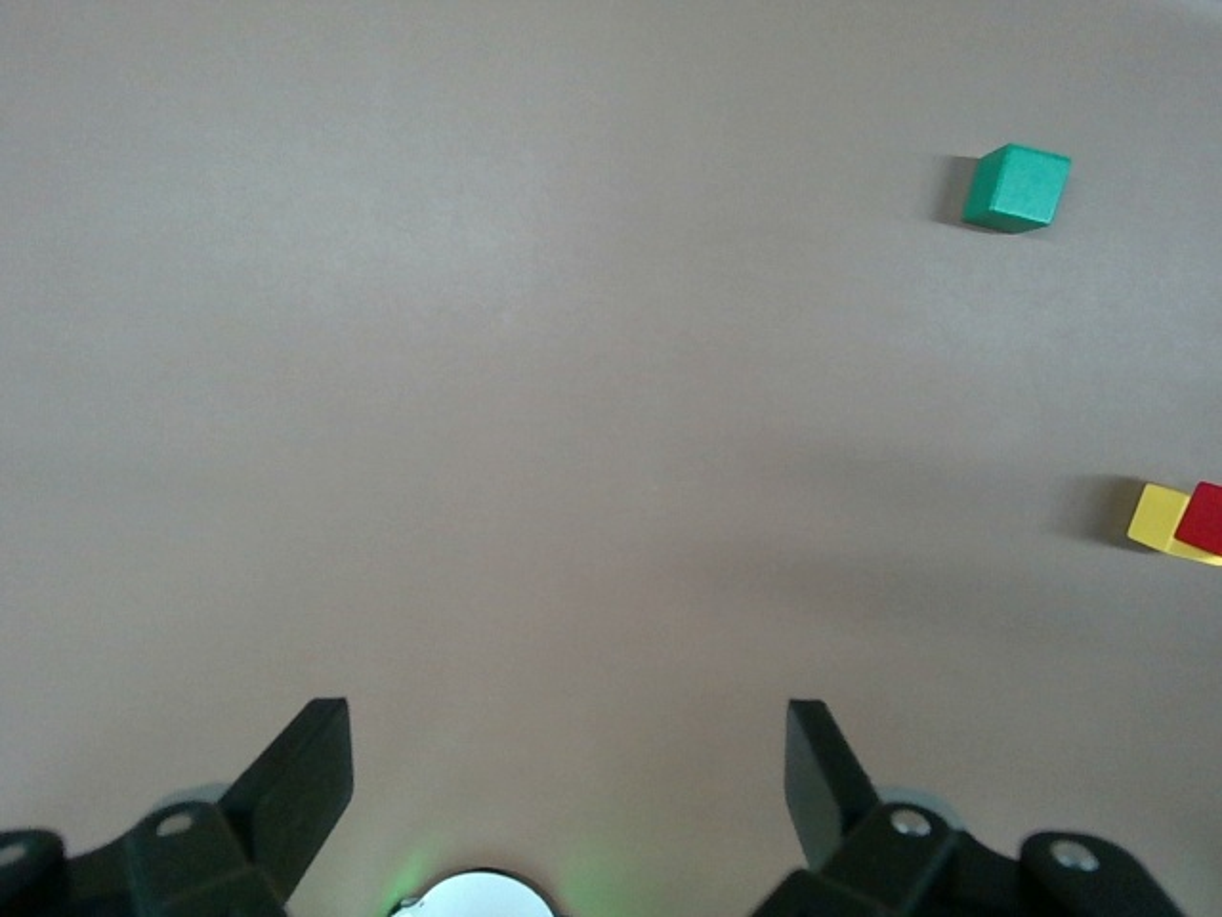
Could you tell me whether the green cube near x=1020, y=180 would fit into a gap 29 mm wide?
[1] Yes
[2] No
[2]
Need depth of the yellow cube near x=1159, y=507 from the camera.
[1] 614 mm
[2] 2205 mm
[3] 1164 mm
[4] 4178 mm
[1]
what is distance of the green cube near x=1020, y=180 to the camera
[1] 1004 mm
[2] 541 mm
[3] 157 mm
[4] 292 mm
[2]
